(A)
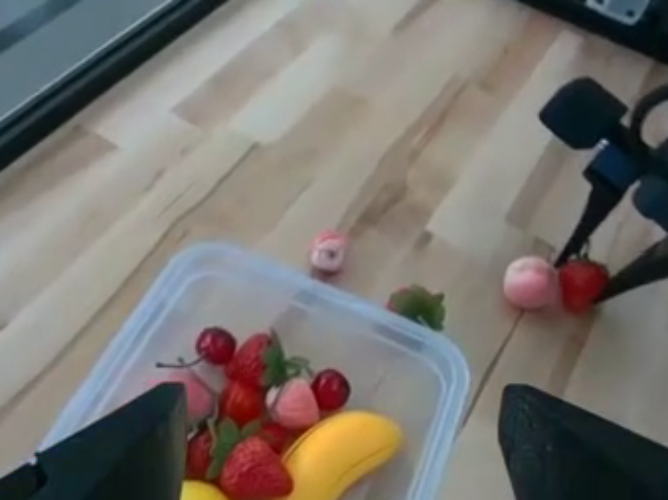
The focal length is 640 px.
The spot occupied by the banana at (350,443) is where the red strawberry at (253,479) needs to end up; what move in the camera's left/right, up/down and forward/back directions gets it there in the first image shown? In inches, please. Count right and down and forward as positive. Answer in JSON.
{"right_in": 2.2, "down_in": -0.6, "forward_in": 0.7}
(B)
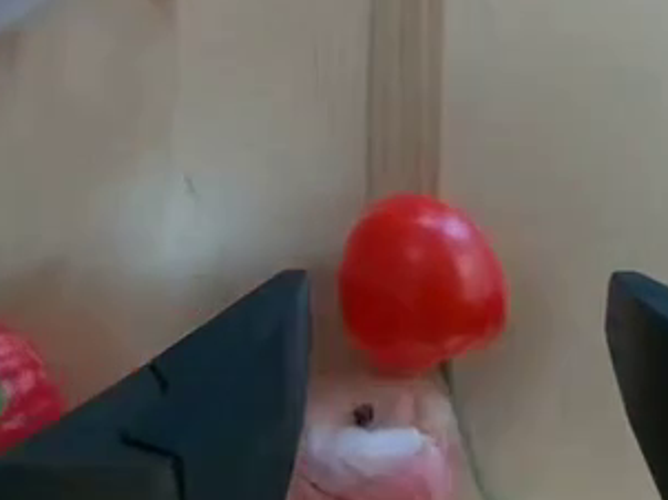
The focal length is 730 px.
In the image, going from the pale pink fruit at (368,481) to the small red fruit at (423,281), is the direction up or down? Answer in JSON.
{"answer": "up"}
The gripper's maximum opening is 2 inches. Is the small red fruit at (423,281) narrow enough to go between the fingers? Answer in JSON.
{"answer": true}
